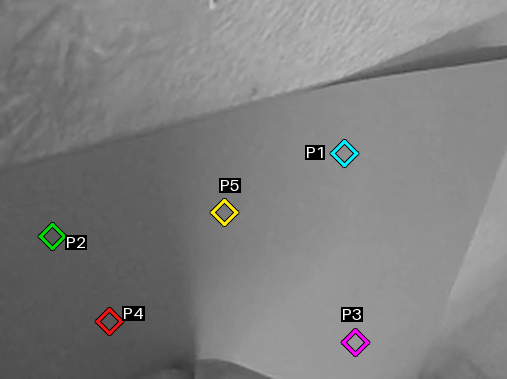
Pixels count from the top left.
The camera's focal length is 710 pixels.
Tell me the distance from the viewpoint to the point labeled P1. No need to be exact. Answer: 95mm
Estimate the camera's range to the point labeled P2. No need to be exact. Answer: 65mm
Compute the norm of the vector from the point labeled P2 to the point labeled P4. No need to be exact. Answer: 16mm
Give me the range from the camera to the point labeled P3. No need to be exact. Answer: 125mm
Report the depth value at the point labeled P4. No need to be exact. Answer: 76mm
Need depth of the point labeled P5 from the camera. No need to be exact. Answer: 82mm
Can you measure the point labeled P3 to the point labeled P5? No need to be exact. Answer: 53mm
